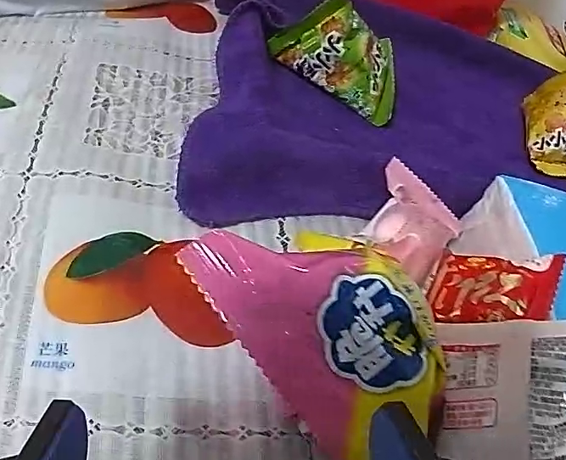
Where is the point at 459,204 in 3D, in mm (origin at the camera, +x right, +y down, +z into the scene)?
(92, -14, 262)

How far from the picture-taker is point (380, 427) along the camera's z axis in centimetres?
10.6

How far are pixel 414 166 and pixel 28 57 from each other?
245 millimetres

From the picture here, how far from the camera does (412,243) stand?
0.23 m

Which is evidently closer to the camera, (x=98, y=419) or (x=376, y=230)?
(x=98, y=419)

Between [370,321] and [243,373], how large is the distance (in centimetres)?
6.6

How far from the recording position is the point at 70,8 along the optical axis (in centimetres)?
32.9

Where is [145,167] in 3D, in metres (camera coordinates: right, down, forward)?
(-0.067, -0.031, 0.251)

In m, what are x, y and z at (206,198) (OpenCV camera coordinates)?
(-0.034, -0.014, 0.233)

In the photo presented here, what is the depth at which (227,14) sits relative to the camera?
0.37 metres

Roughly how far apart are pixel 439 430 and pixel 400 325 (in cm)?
4.0

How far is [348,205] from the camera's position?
0.26 meters

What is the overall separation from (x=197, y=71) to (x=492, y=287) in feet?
0.71

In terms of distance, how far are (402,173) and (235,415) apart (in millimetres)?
136

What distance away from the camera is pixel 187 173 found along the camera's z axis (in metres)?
0.23

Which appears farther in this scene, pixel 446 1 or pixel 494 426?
pixel 446 1

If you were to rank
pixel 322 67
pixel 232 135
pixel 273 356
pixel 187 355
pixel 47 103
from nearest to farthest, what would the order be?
pixel 273 356 < pixel 187 355 < pixel 232 135 < pixel 47 103 < pixel 322 67

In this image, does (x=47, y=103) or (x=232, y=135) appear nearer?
(x=232, y=135)

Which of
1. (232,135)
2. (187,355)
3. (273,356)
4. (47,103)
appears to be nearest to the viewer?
(273,356)

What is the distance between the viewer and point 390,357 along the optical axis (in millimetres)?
149

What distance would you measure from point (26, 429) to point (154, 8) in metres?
0.31

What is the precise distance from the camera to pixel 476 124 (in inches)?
14.69

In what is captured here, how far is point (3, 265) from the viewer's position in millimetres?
194
